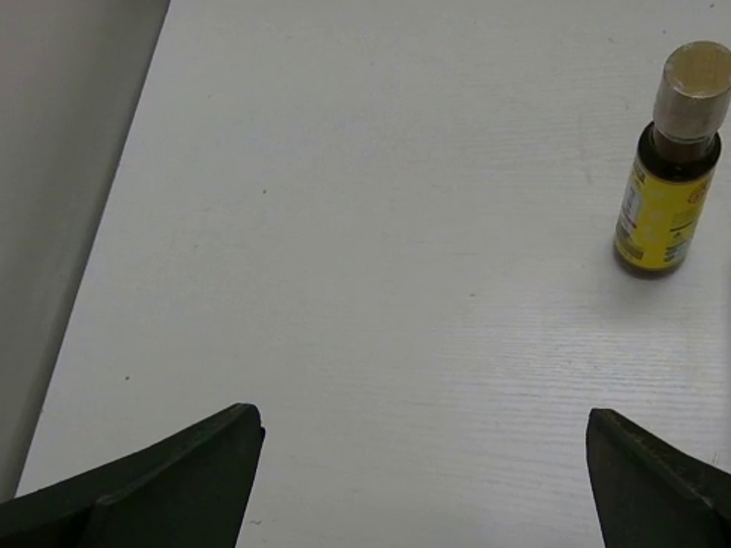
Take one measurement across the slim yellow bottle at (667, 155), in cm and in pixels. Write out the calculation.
True size ≈ 3.5 cm
Endpoints: (638, 146), (712, 170)
Size in the image = sqrt((712 - 638)^2 + (170 - 146)^2) = 78 px
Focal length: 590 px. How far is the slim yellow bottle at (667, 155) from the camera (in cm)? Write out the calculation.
Depth = focal length * true size / size in the image = 590 * 3.5 / 78 = 26.5 cm
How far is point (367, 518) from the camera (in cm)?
35.0
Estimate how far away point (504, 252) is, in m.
0.384
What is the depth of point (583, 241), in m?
0.376
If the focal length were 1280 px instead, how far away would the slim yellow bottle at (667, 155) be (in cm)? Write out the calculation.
Depth = focal length * true size / size in the image = 1280 * 3.5 / 78 = 57.4 cm
